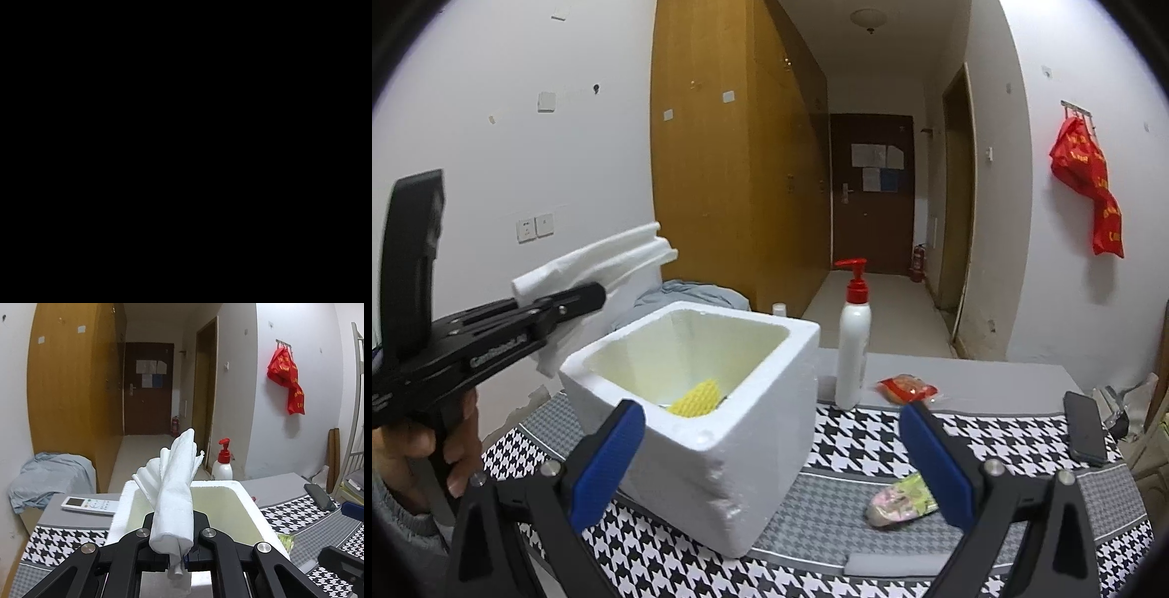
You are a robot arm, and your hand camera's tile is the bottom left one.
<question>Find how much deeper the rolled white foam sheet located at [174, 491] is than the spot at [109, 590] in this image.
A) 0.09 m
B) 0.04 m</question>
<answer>B)</answer>
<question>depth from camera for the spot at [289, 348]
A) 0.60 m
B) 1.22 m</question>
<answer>B)</answer>
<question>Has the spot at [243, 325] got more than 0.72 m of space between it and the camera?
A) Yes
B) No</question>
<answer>A)</answer>
